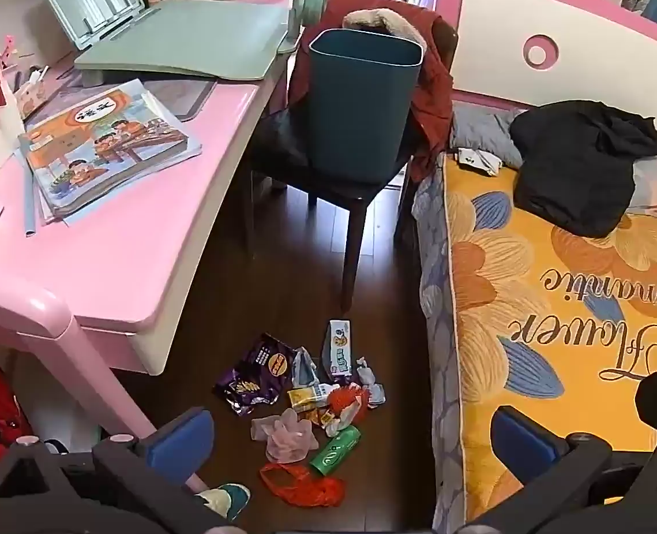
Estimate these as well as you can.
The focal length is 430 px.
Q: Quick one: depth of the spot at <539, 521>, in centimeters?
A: 5.6
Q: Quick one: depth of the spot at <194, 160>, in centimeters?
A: 50.1
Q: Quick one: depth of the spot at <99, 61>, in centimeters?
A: 59.4
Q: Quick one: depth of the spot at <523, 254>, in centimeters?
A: 89.1
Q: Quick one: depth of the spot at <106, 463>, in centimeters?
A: 7.7
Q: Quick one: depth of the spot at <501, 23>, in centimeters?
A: 100.5
